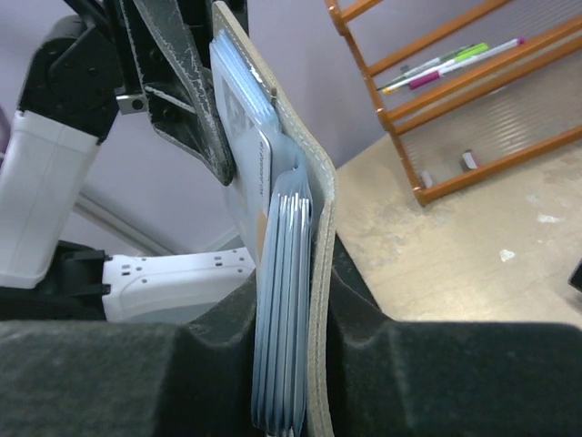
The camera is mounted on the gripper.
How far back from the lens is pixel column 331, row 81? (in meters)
0.644 m
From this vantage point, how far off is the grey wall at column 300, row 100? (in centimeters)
65.4 cm
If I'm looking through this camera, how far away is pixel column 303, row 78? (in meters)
0.629 m
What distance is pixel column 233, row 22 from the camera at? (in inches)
4.9 in
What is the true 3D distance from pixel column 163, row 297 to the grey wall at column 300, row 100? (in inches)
16.8 in
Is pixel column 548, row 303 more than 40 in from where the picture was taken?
Nope
